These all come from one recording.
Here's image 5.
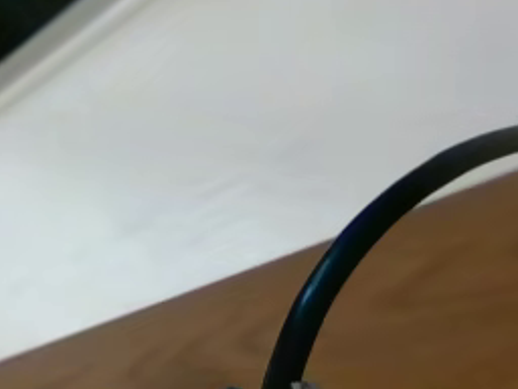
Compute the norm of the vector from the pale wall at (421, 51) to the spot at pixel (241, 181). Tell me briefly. Roughly 0.238 m in a straight line.
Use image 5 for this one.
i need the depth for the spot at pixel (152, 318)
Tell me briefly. Close to 0.916 m.
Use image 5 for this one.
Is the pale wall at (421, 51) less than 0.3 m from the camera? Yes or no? no
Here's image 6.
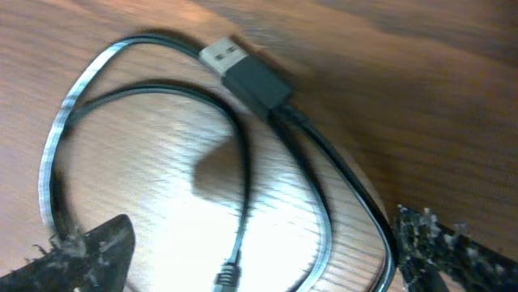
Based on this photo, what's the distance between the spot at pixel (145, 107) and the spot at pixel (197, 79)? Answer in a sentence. I get 0.029 m.
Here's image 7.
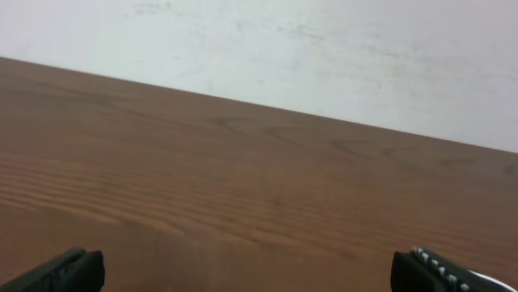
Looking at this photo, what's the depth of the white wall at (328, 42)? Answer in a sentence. I'd estimate 0.550 m.
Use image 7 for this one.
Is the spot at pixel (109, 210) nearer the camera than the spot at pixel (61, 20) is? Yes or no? yes
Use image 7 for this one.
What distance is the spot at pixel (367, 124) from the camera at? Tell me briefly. 0.628 m from the camera.
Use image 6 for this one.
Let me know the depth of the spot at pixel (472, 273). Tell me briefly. Roughly 0.061 m from the viewpoint.
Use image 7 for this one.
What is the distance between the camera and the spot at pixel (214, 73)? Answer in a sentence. It's about 0.578 m away.
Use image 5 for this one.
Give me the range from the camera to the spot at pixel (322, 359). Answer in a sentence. I'd say 0.685 m.
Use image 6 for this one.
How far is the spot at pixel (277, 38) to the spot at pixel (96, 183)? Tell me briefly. roughly 0.113 m
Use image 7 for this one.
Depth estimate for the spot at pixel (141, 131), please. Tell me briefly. 0.453 m.
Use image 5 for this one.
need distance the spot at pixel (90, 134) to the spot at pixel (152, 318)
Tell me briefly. Approximately 0.341 m.
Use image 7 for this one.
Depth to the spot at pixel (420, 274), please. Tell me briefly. 0.088 m or so.
